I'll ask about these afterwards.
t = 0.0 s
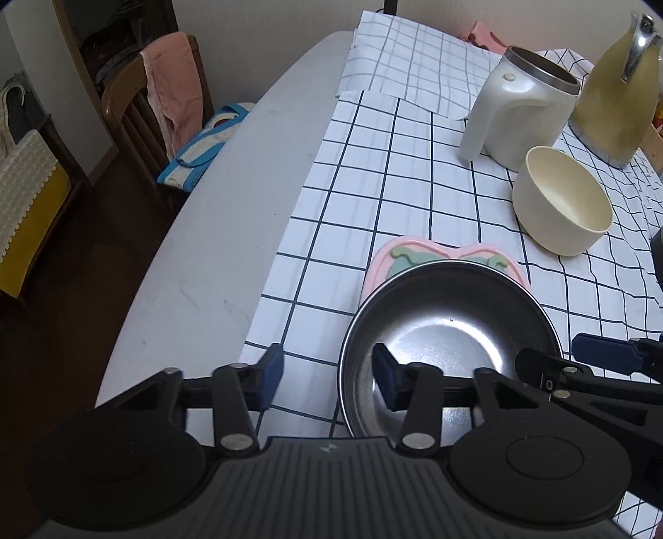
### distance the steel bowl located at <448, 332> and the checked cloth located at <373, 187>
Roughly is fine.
159 millimetres

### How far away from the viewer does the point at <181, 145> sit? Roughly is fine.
705 millimetres

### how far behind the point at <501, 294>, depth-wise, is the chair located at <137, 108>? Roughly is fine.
399 millimetres

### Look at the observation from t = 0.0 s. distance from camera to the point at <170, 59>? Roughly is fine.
571 millimetres

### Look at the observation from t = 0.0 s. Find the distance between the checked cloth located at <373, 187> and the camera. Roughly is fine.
278 millimetres

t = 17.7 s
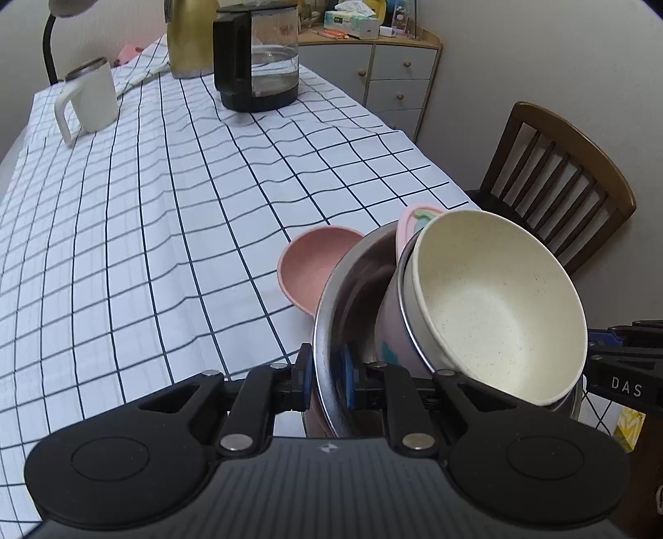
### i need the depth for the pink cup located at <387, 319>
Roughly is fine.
134 millimetres

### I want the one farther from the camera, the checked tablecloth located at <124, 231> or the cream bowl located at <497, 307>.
the checked tablecloth

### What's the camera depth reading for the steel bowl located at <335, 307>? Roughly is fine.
146 millimetres

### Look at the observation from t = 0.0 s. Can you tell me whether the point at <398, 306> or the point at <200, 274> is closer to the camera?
the point at <398, 306>

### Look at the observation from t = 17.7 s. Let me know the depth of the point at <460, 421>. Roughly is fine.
66 millimetres

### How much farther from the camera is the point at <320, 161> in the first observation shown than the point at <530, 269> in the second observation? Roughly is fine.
141 millimetres

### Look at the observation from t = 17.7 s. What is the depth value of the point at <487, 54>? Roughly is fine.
689 millimetres

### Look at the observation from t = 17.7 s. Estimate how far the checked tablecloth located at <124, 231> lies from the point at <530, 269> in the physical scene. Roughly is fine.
363 millimetres

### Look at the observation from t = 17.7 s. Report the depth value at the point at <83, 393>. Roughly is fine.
184 millimetres

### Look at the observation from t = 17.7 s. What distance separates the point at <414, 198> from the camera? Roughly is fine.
337 millimetres

